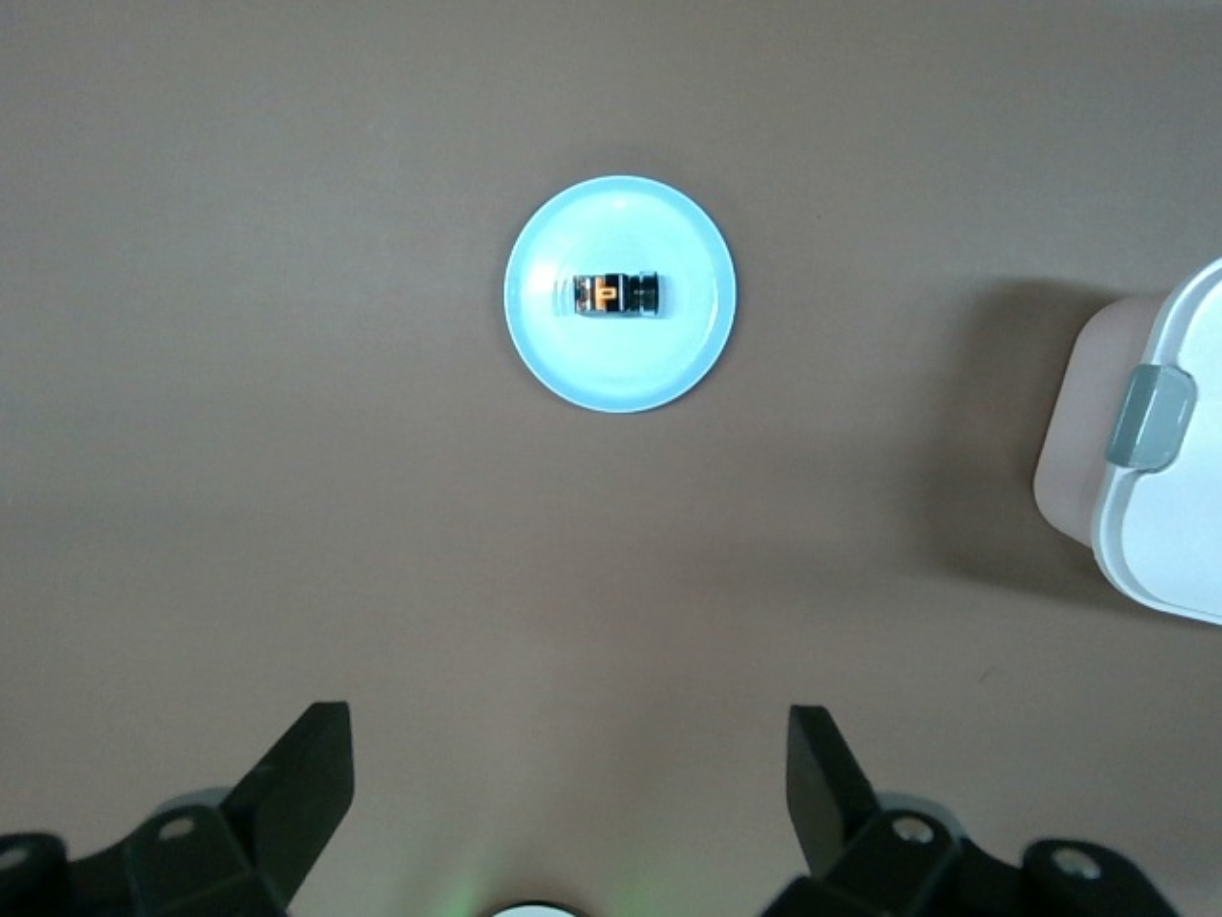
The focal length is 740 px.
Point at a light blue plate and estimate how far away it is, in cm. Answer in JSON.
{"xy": [617, 224], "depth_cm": 59.1}
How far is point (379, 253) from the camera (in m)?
0.607
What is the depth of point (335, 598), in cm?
65.9
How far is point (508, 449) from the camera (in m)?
0.631
